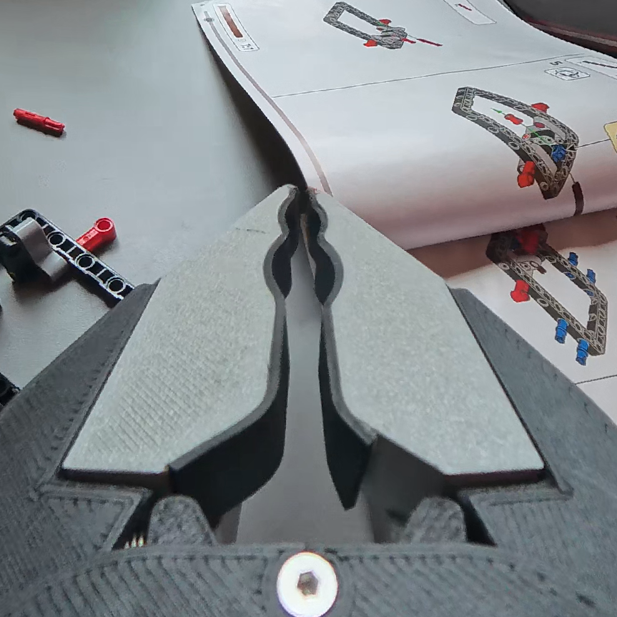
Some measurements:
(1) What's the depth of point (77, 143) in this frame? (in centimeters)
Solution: 22.2
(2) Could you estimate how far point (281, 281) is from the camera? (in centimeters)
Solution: 12.2
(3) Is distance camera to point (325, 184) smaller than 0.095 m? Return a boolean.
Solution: False
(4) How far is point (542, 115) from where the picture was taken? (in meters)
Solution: 0.205
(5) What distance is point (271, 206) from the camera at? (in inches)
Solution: 4.7
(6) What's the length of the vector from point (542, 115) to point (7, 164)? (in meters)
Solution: 0.231
